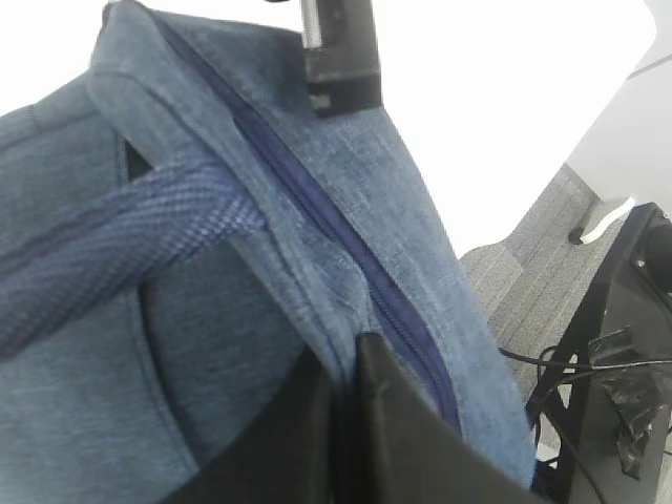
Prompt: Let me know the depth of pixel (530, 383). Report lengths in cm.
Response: Somewhere near 131.7 cm.

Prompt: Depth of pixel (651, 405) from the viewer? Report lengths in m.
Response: I'd say 0.524 m.

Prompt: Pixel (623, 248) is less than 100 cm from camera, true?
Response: yes

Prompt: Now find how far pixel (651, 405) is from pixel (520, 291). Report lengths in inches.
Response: Around 33.8 in.

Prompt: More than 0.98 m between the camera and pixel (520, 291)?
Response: yes

